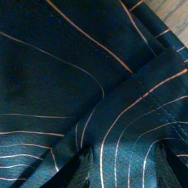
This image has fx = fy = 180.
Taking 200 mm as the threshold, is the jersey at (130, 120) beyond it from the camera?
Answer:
No
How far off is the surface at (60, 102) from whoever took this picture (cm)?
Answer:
9.5 cm
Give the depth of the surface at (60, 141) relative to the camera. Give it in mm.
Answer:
105 mm
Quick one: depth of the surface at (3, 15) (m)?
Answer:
0.081 m
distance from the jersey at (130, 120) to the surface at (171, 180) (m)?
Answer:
0.035 m
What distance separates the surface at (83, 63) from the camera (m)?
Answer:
0.086 m
